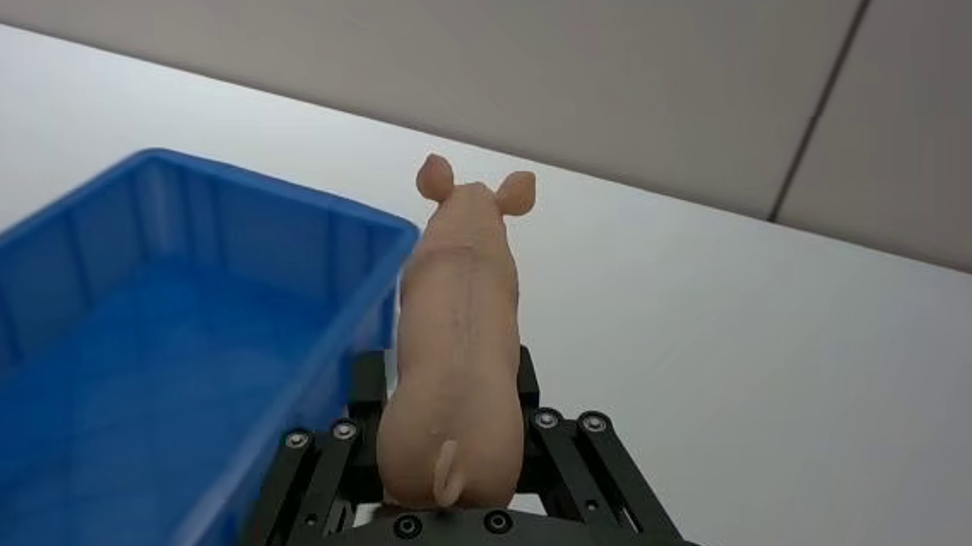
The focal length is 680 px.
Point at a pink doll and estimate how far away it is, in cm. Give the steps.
Pixel: (454, 336)
Edges: (397, 329), (519, 335)
Size in the image = √((519 - 397)² + (335 - 329)²) = 122 px
Actual size ≈ 2.7 cm
Depth = focal length · actual size / size in the image = 680 · 2.7 / 122 = 15.0 cm
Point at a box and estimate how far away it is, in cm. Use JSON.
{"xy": [84, 372], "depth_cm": 33.9}
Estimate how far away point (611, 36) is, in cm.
51.0
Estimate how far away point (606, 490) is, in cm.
13.3
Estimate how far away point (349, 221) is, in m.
0.362
